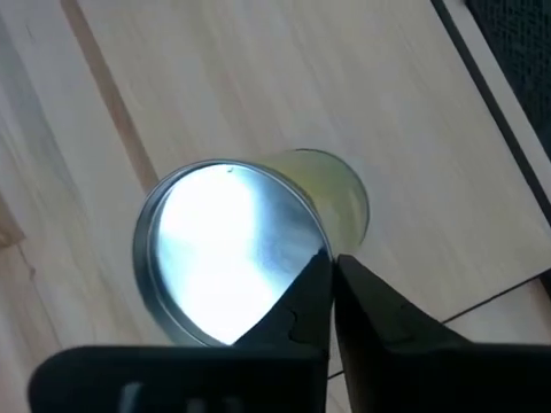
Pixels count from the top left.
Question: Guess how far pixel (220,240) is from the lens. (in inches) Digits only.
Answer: 4.8

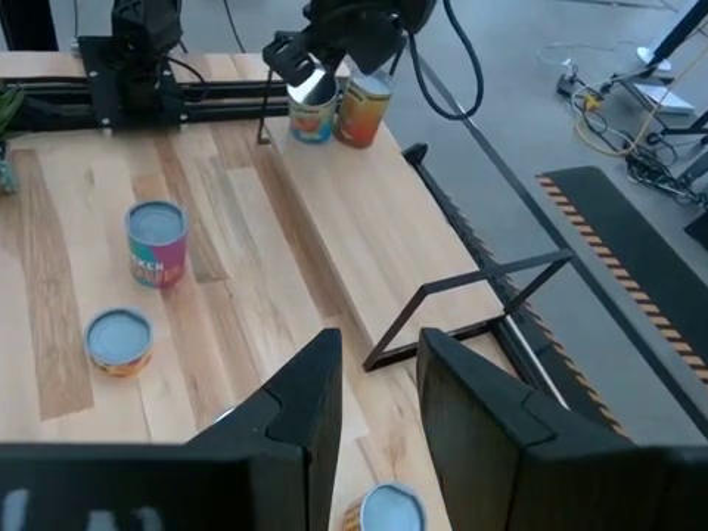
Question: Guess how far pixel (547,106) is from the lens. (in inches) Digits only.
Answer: 117.6

